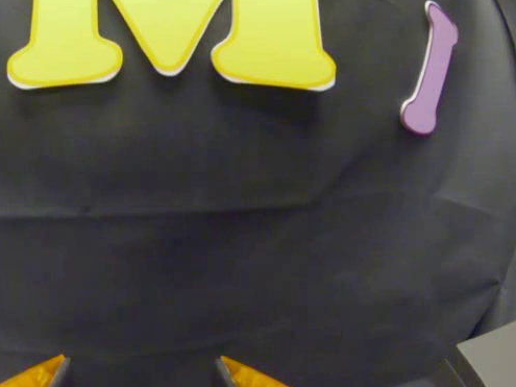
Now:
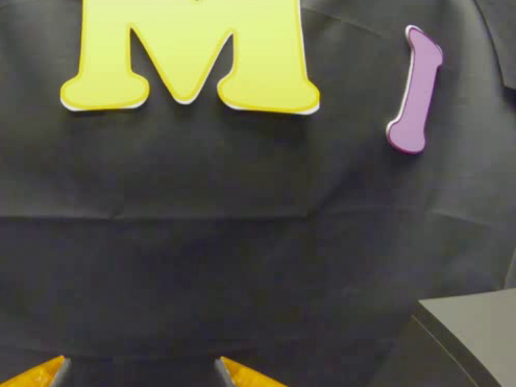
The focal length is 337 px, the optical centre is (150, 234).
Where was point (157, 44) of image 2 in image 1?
[134, 2]
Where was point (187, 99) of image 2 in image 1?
[172, 70]
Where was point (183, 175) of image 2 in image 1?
[162, 148]
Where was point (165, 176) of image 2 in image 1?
[142, 149]
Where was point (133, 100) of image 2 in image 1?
[102, 72]
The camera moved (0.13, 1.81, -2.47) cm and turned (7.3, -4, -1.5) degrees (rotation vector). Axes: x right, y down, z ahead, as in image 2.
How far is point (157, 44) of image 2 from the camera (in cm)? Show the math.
In image 1: (134, 2)
Lens distortion: too large to triangulate
Estimated depth ≈ 31.9 cm
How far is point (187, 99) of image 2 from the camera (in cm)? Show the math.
In image 1: (172, 70)
Lens distortion: too large to triangulate
Estimated depth ≈ 35.0 cm
